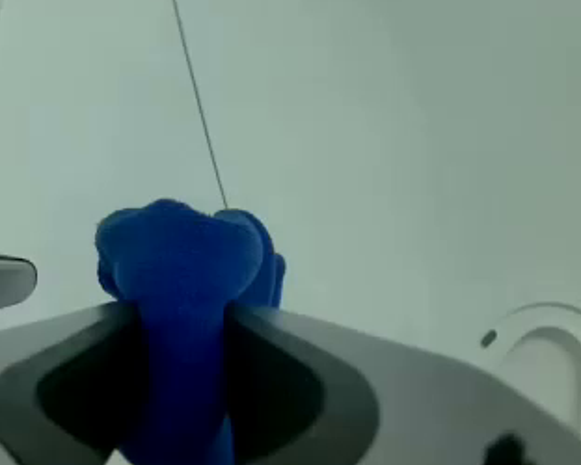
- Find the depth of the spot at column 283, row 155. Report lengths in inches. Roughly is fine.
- About 32 inches.
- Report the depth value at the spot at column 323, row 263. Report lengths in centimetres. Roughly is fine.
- About 90 centimetres.
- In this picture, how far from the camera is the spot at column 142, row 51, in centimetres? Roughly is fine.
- About 60 centimetres.
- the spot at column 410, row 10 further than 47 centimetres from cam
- Yes.
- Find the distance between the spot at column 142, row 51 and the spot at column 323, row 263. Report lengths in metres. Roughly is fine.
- About 0.83 metres.
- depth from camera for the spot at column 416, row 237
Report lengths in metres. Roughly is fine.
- About 1.01 metres.
